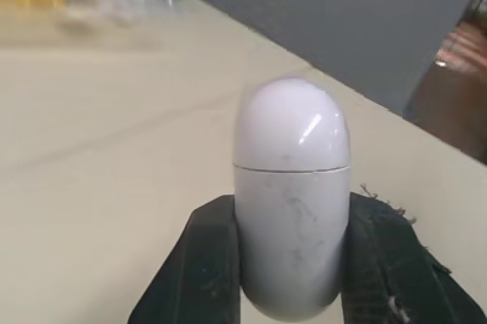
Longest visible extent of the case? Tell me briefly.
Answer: Around 0.041 metres, longest side.
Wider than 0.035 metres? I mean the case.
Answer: no
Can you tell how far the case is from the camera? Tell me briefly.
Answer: 0.075 metres or so.
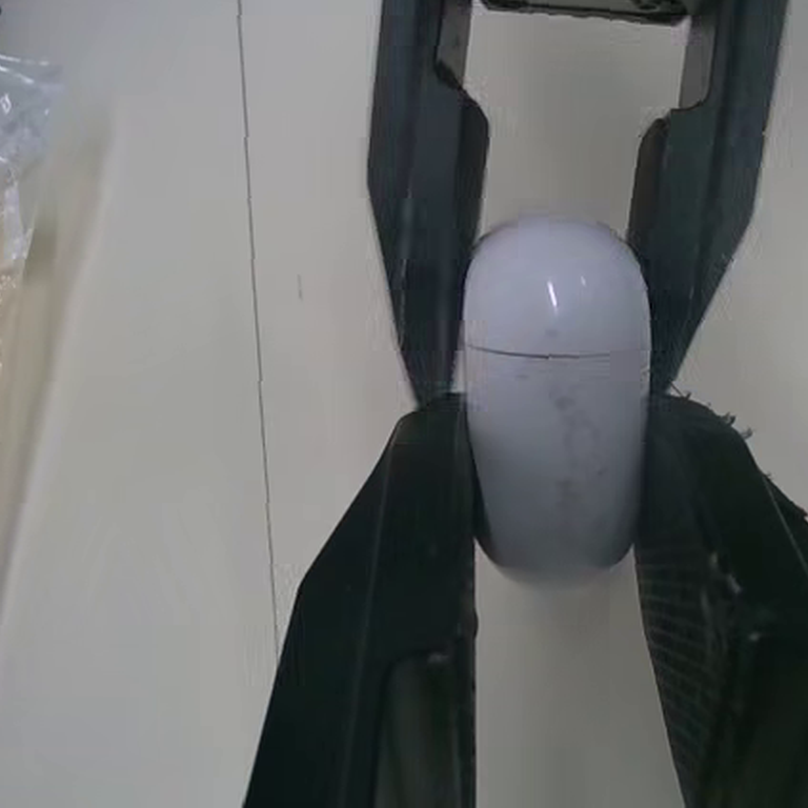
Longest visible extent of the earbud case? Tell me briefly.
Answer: Around 0.041 metres, longest side.
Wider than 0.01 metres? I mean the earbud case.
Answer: yes
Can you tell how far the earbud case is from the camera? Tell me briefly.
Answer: 0.077 metres or so.
